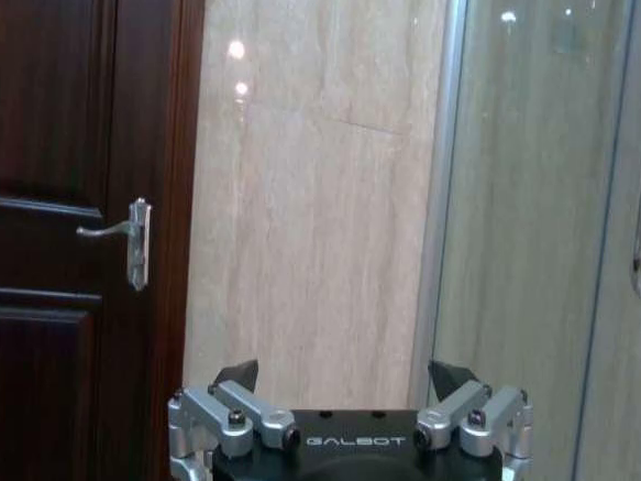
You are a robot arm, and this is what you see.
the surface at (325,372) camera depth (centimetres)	81
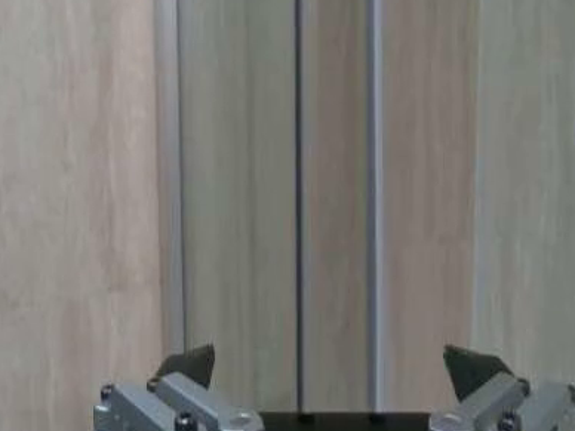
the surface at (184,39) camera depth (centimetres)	85
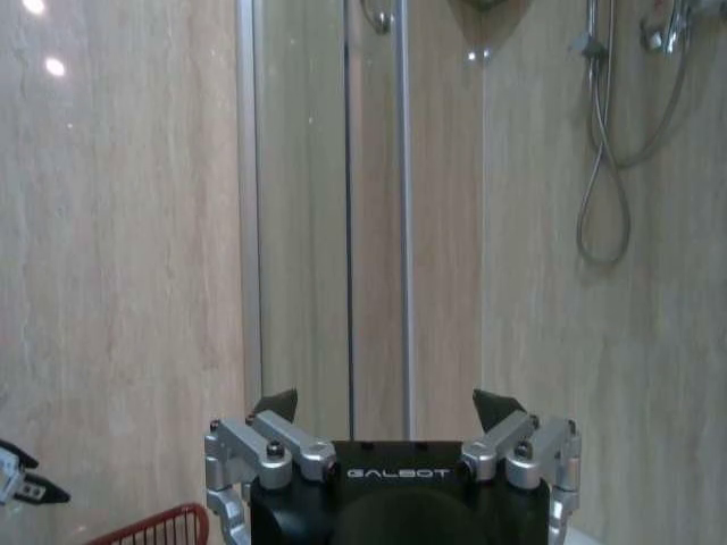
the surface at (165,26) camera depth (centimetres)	75
